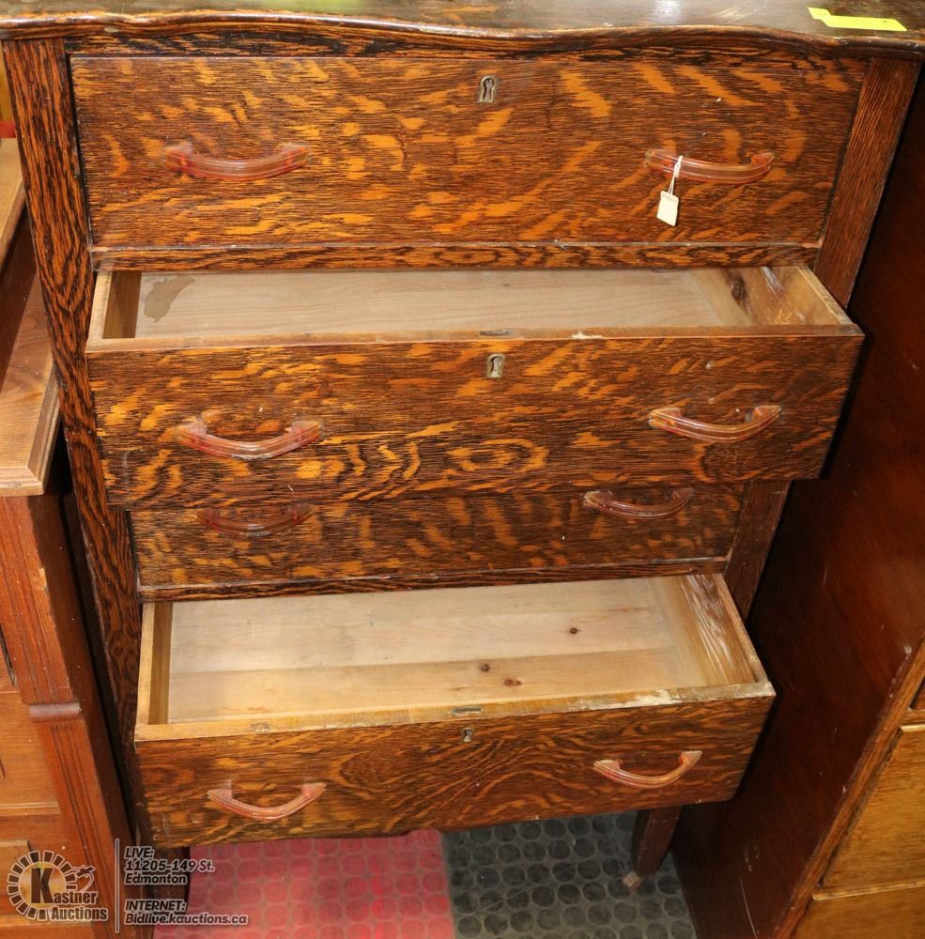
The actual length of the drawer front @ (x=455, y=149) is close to 2.3ft.
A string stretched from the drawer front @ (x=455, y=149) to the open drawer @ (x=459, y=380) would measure 0.7ft.
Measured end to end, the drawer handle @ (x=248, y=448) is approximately 0.4ft.
